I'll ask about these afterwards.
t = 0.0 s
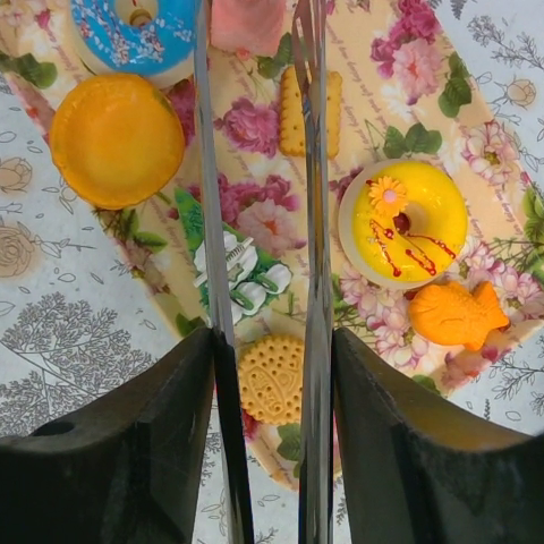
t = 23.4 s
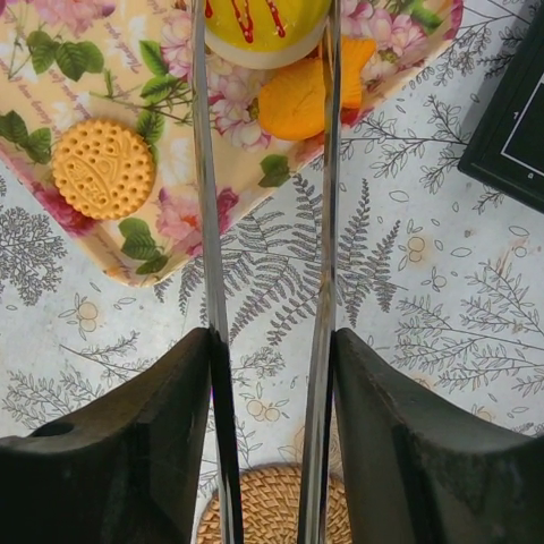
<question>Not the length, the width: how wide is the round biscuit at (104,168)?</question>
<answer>approximately 0.049 m</answer>
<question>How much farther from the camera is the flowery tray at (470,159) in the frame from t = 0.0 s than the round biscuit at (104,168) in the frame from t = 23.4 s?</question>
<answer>0.053 m</answer>
